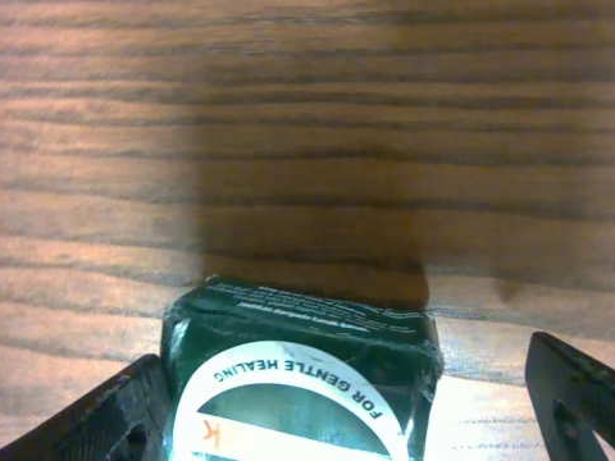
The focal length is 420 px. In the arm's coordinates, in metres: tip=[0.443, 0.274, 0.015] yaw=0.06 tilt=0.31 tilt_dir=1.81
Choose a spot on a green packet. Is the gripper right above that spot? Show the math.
Green packet: at (305, 372)
Spot straight below the gripper: (331, 381)
Error right in the picture: about -0.004 m
Error up in the picture: about 0.008 m
Picture right, in the arm's axes = (cos(yaw), sin(yaw)) = (cos(0.06), sin(0.06)) = (0.998, 0.060)
Picture up, in the arm's axes = (-sin(yaw), cos(yaw)) = (-0.060, 0.998)
Move = error right * picture right + error up * picture up = -0.004 * (0.998, 0.060) + 0.008 * (-0.060, 0.998) = (-0.004, 0.008) m
Goal = tip + move = (0.443, 0.274) + (-0.004, 0.008) = (0.439, 0.282) m
Length of the move = sqrt((-0.004)^2 + 0.008^2) = 0.009 m
Lined up (within 0.02 m)? 0.009 < 0.02, so yes
